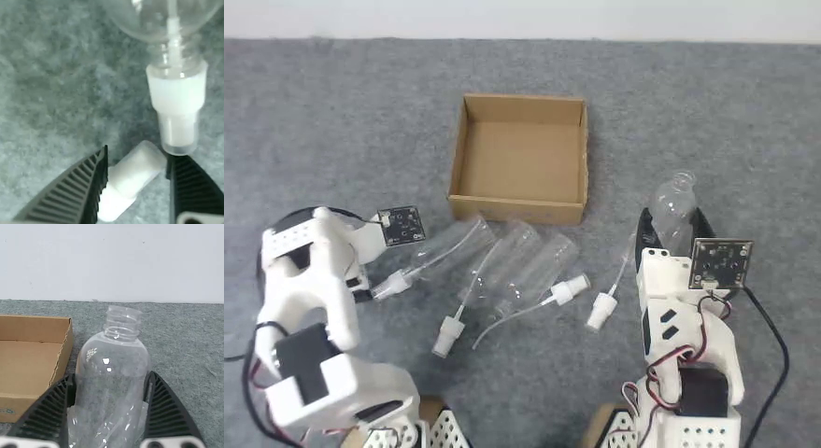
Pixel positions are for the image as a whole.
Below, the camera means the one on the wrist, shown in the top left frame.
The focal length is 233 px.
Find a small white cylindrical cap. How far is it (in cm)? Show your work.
Position in the image: (127, 183)
Opposite edges: (111, 166), (138, 193)
Apparent size = √((138 - 111)² + (193 - 166)²) = 38 px
Real size ≈ 2.2 cm
Depth = focal length · real size / apparent size = 233 · 2.2 / 38 = 13.5 cm
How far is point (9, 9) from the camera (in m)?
0.11
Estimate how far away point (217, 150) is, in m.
0.13
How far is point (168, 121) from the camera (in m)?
0.11
